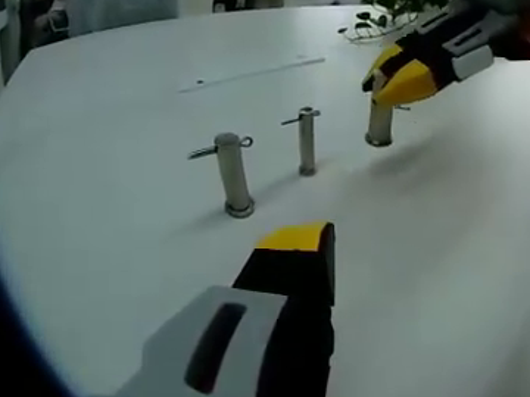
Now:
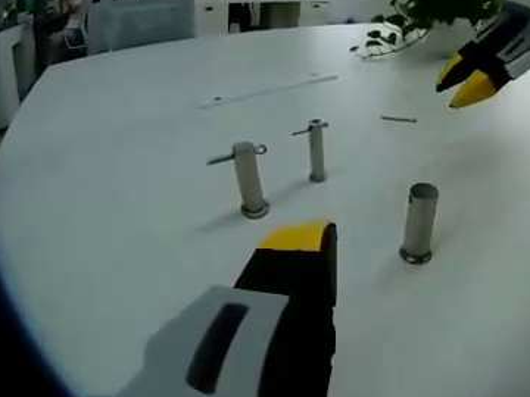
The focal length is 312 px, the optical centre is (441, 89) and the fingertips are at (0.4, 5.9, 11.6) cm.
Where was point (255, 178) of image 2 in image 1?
[240, 173]
